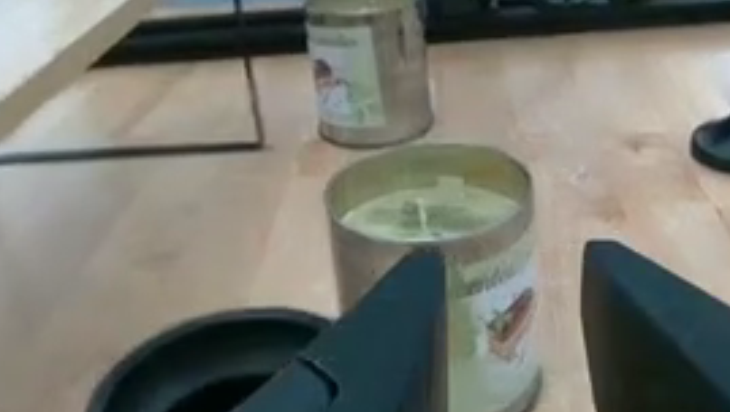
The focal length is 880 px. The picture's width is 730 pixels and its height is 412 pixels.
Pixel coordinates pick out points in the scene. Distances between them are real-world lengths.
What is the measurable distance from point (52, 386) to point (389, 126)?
25.8 cm

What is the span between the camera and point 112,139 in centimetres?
62.0

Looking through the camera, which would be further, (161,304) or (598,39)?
(598,39)

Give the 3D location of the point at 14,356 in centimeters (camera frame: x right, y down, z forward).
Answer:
(-15.4, 6.5, 40.7)

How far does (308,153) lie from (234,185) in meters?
0.06

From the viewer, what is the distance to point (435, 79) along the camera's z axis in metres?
0.65

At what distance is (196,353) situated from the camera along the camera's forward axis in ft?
0.39

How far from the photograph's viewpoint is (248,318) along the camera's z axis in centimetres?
11.9

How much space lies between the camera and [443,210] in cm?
32.1

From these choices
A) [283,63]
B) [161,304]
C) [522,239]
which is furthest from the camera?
[283,63]

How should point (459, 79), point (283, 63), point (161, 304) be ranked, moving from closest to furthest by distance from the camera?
point (161, 304), point (459, 79), point (283, 63)

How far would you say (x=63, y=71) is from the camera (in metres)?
0.32

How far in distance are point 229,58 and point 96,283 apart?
340 mm

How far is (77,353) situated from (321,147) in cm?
22.0

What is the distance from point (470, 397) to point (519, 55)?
0.42 meters

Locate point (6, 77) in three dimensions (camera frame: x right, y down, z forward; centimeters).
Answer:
(-11.8, -4.3, 29.5)

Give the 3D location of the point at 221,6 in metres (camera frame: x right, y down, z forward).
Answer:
(-0.136, -0.191, 0.831)

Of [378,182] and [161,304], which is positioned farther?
[161,304]

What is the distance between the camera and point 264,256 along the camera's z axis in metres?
0.46

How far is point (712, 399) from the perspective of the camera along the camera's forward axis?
0.07 m

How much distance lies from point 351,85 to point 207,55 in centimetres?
26.5

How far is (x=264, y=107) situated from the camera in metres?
0.65

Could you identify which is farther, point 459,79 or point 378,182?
point 459,79
